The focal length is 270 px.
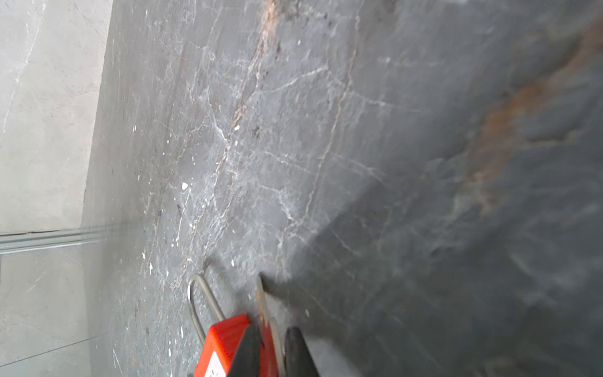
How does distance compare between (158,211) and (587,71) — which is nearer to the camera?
(587,71)

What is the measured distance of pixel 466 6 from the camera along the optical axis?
69mm

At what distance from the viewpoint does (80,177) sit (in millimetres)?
617

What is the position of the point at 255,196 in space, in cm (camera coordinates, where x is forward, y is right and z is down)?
(13.0, -2.3, 0.3)

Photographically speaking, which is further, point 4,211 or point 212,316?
point 4,211

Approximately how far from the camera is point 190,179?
0.596ft

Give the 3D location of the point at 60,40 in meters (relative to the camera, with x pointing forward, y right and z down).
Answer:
(0.386, -0.377, -0.218)

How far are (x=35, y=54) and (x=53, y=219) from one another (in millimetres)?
497

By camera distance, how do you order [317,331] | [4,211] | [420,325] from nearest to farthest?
[420,325], [317,331], [4,211]

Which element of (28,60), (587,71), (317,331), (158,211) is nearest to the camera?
(587,71)

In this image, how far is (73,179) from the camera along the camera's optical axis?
24.07 inches

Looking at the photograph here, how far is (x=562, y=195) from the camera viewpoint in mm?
60

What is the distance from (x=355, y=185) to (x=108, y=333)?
511 mm

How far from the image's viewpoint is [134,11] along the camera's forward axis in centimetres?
27.6

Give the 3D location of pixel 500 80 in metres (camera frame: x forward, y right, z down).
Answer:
(0.066, 0.044, -0.022)

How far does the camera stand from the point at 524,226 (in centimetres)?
6.4

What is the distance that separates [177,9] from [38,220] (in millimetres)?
811

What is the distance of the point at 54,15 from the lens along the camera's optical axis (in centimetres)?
35.9

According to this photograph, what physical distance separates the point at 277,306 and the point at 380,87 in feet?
0.301

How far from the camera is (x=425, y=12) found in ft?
0.248

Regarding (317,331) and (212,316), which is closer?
(317,331)

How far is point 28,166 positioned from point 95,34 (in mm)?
349
